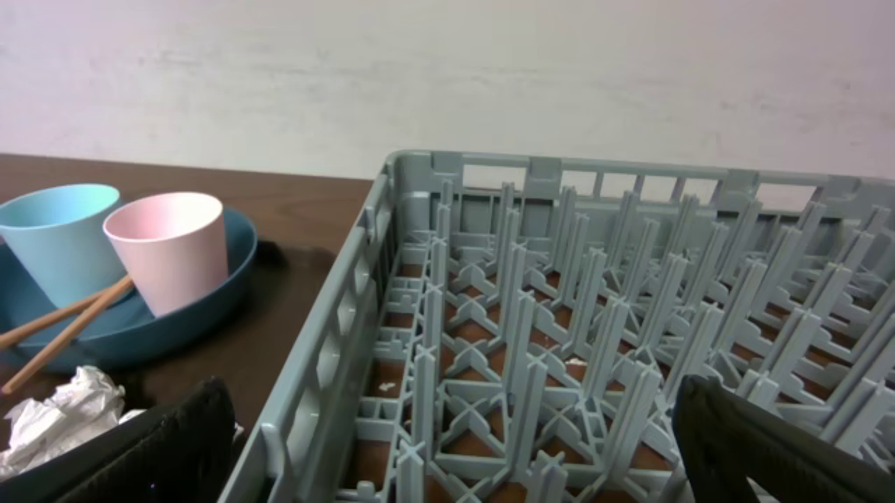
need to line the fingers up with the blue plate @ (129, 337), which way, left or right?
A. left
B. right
A. left
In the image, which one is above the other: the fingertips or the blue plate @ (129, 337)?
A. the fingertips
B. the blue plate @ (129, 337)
B. the blue plate @ (129, 337)
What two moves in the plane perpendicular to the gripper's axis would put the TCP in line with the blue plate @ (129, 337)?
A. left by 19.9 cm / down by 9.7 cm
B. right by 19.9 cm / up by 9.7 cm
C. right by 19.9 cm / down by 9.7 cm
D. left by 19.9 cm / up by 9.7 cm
A. left by 19.9 cm / down by 9.7 cm
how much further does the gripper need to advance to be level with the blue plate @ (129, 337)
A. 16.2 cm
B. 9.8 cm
A. 16.2 cm
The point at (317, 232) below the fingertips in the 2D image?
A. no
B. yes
A. no
